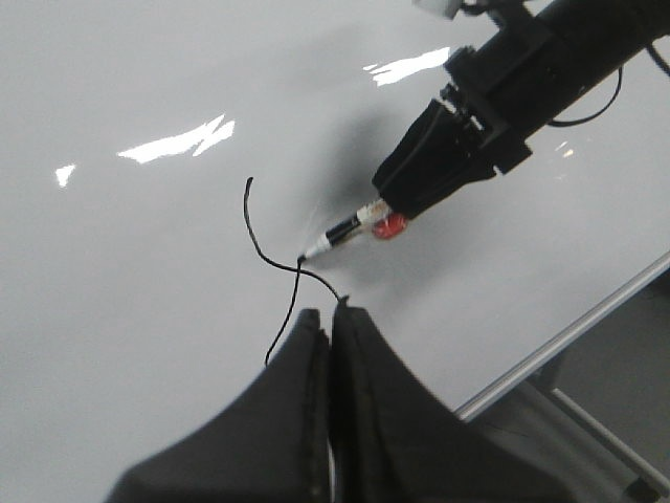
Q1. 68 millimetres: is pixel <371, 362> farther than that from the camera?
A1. Yes

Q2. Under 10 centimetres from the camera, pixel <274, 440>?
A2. Yes

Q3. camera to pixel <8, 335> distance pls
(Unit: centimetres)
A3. 29.6 centimetres

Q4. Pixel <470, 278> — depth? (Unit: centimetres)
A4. 46.9 centimetres

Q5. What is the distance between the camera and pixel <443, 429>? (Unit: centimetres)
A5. 7.0 centimetres

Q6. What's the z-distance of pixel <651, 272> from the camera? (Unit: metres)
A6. 0.601 metres

